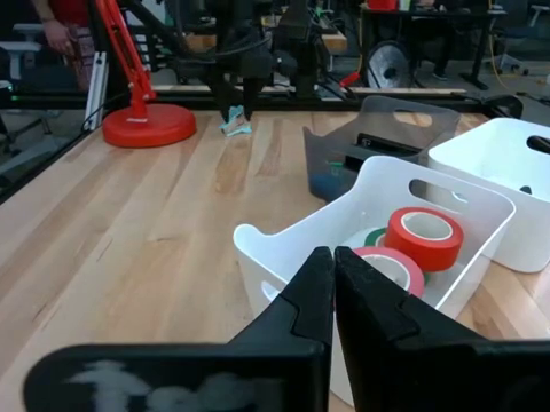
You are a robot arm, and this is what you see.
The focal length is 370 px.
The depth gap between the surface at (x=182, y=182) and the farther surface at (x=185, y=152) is 3.2 in.
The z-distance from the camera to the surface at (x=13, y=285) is 13.2 in.
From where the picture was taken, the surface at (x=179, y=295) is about 12.6 in away.
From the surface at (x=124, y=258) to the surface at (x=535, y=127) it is 19.4 in.
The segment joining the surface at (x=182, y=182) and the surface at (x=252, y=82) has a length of 8.2 in.
